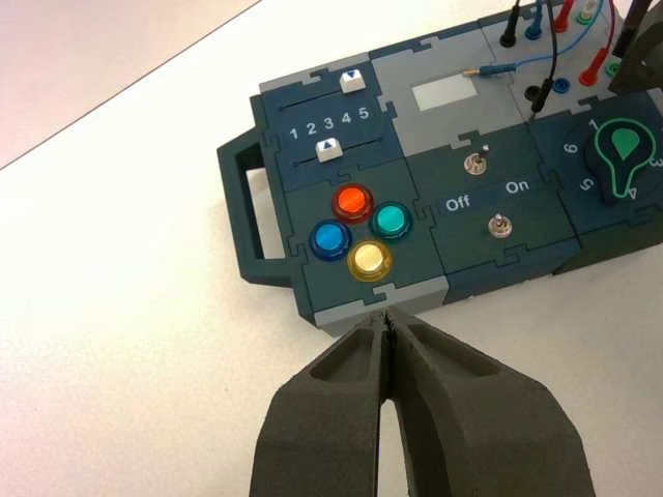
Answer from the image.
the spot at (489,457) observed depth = 7 centimetres
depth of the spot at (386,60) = 38 centimetres
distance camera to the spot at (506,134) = 34 centimetres
